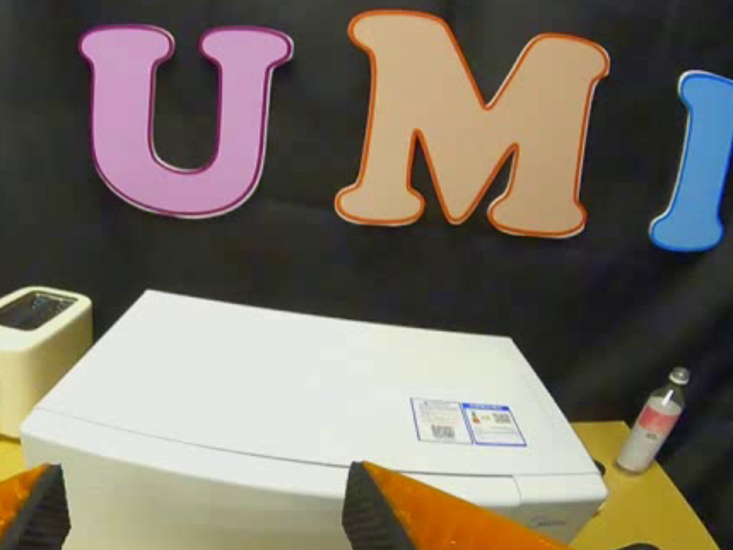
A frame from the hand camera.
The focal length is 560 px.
the microwave oven at 296,446 camera distance ... 34.1 centimeters
dist the toaster at 21,357 to the small bottle at 651,421 ... 81.8 centimeters
camera depth of the toaster at 21,357 ... 54.2 centimeters
the spot at 605,195 camera distance ... 71.5 centimeters
d(the microwave oven at 296,446, the spot at 424,316) ... 45.3 centimeters
deeper object, the spot at 424,316 vs the spot at 164,443 ... The spot at 424,316
depth reading for the spot at 161,501 ... 31.3 centimeters
